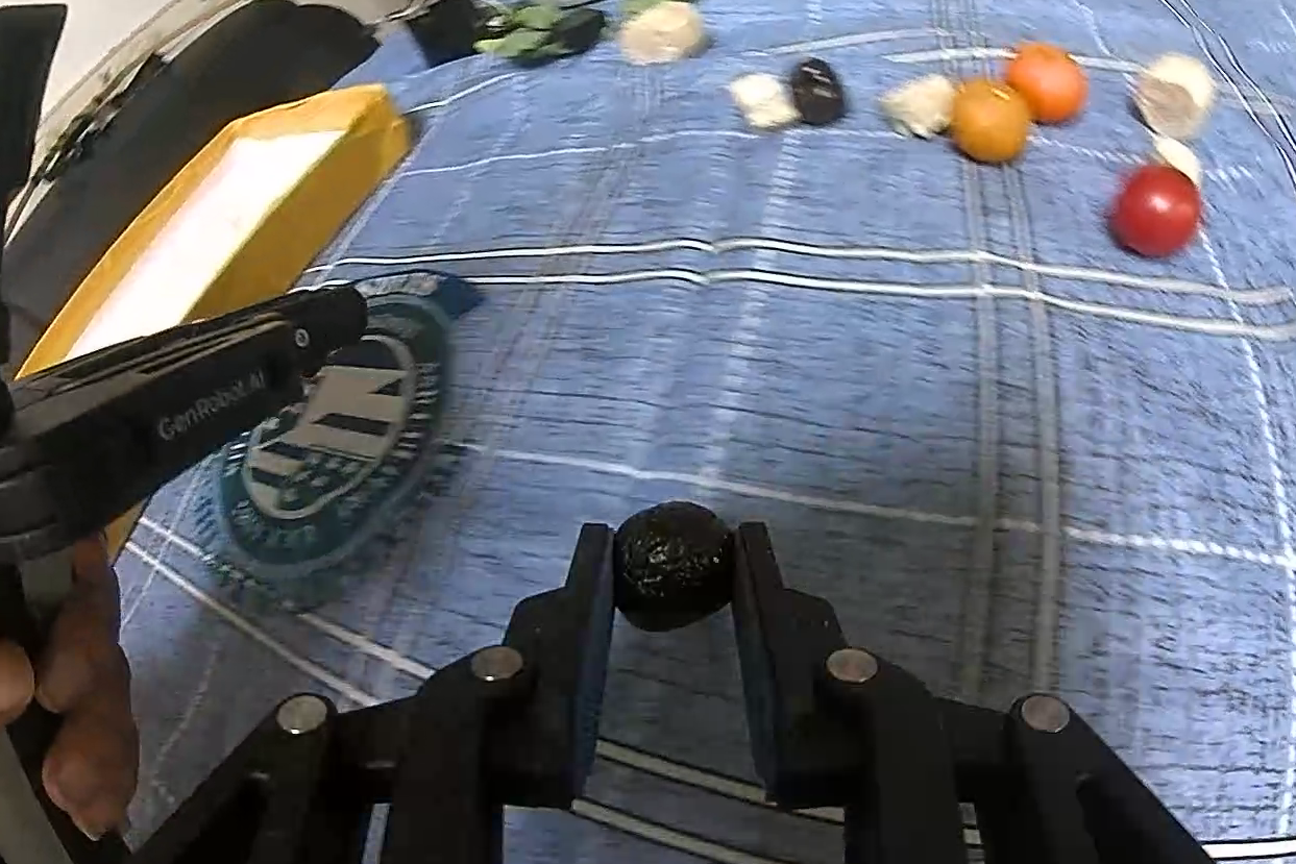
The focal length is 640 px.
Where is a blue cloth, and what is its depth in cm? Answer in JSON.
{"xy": [1205, 493], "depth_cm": 11.4}
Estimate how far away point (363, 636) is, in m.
0.161
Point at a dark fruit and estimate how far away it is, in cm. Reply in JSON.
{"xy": [673, 553], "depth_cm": 11.0}
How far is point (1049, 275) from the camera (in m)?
0.166
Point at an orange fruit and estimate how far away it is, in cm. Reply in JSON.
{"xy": [991, 116], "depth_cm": 18.7}
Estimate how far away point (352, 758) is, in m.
0.060
